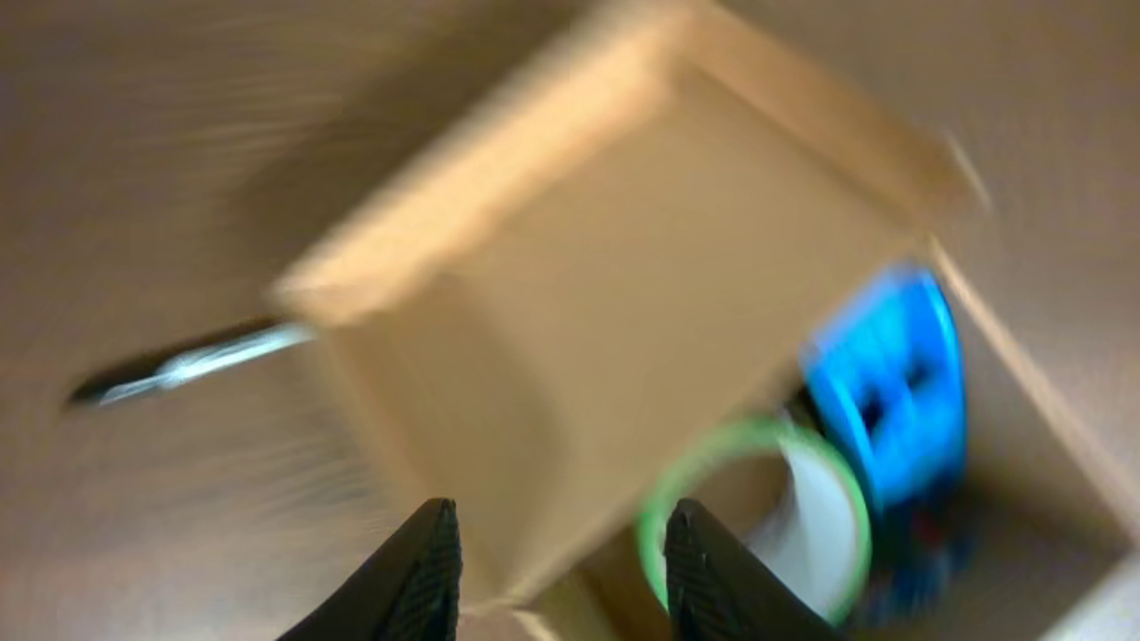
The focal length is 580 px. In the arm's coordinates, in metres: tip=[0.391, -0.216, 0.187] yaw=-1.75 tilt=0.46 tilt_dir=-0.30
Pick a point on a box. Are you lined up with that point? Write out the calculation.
Box: at (567, 294)
Where the gripper would land: (550, 413)
Offset right in the image ≈ 0.007 m
Offset up in the image ≈ 0.044 m
Image right, in the arm's axes = (cos(yaw), sin(yaw)) = (cos(-1.75), sin(-1.75)) = (-0.178, -0.984)
Image up, in the arm's axes = (-sin(yaw), cos(yaw)) = (0.984, -0.178)
Move = offset right × image right + offset up × image up = 0.007 × (-0.178, -0.984) + 0.044 × (0.984, -0.178) = (0.042, -0.015) m
New position = tip + move = (0.391, -0.216) + (0.042, -0.015) = (0.433, -0.231) m
Distance to move = √(0.042² + (-0.015)²) = 0.045 m
Lined up (within 0.02 m)? 0.045 ≥ 0.02, so no
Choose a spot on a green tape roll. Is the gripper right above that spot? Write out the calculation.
Green tape roll: at (816, 552)
Where the gripper would land: (550, 413)
Offset right in the image ≈ 0.113 m
Offset up in the image ≈ -0.064 m
Image right, in the arm's axes = (cos(yaw), sin(yaw)) = (cos(-1.75), sin(-1.75)) = (-0.178, -0.984)
Image up, in the arm's axes = (-sin(yaw), cos(yaw)) = (0.984, -0.178)
Move = offset right × image right + offset up × image up = 0.113 × (-0.178, -0.984) + (-0.064) × (0.984, -0.178) = (-0.083, -0.100) m
New position = tip + move = (0.391, -0.216) + (-0.083, -0.100) = (0.308, -0.316) m
Distance to move = √((-0.083)² + (-0.100)²) = 0.130 m
Lined up (within 0.02 m)? 0.130 ≥ 0.02, so no
